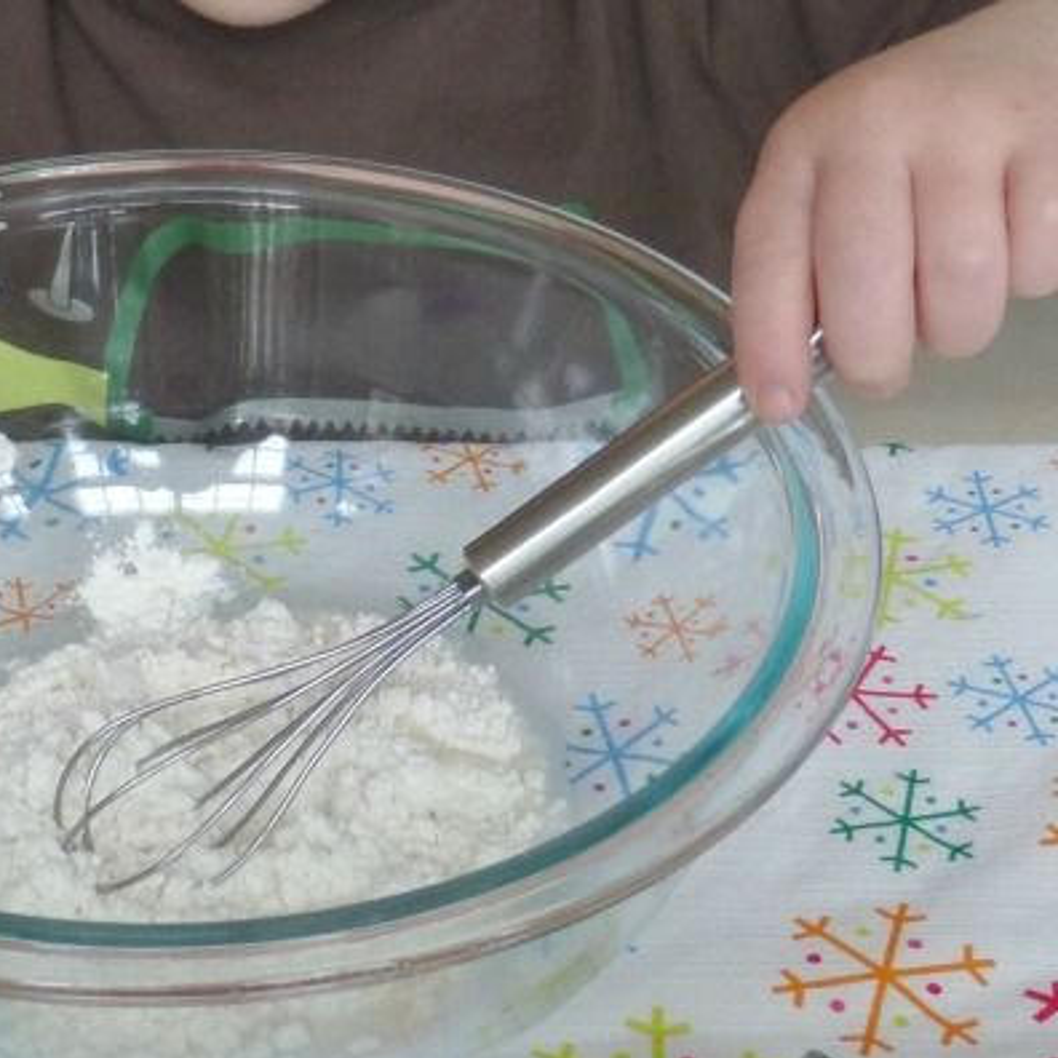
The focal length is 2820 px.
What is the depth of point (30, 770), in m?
0.534
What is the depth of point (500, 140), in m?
0.703
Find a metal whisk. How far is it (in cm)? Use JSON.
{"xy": [391, 642], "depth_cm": 51.1}
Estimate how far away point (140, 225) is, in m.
0.597
